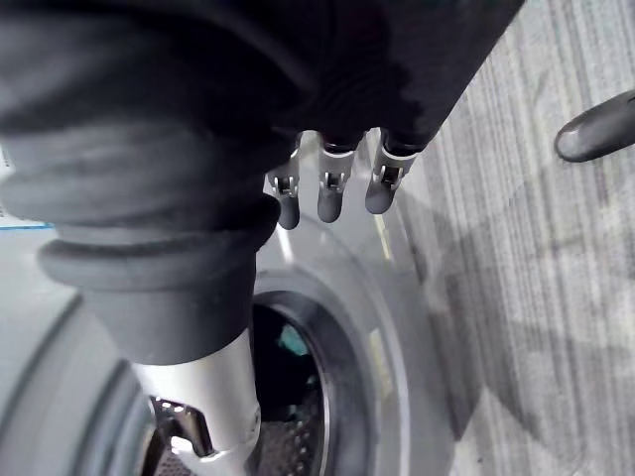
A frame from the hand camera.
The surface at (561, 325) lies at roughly 51.5cm from the camera.
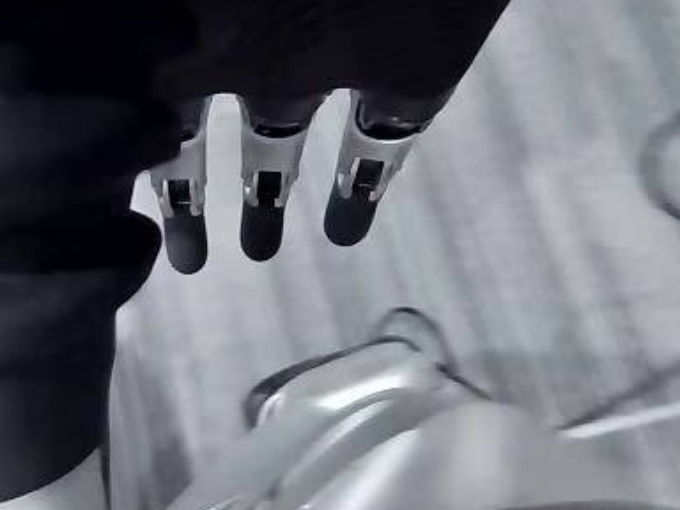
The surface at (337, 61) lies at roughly 8.3cm from the camera.
